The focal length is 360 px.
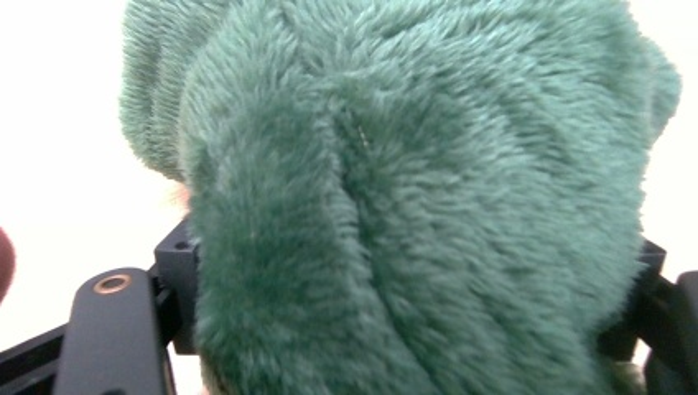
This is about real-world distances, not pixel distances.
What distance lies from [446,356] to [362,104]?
0.133 ft

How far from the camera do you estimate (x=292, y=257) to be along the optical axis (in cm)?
5.7

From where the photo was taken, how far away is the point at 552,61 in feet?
0.18

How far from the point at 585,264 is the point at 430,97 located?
3.7cm

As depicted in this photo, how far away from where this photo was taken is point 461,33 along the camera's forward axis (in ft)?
0.18

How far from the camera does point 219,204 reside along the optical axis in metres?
0.06

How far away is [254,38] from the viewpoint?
61 millimetres

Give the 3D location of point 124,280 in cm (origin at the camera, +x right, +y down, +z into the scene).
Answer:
(-4.9, 1.8, 7.7)

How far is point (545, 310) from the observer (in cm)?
5.5

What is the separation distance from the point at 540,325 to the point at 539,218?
0.02 meters

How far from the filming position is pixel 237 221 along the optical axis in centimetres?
6.0

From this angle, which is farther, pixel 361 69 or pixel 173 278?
pixel 173 278

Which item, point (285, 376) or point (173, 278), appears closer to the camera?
point (285, 376)

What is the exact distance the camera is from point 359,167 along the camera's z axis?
57 millimetres

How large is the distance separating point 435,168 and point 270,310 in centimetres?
3.4

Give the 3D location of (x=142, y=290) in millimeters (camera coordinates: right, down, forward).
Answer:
(-42, 19, 73)

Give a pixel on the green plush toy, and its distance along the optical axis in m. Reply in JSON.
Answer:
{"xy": [412, 204], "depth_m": 0.055}
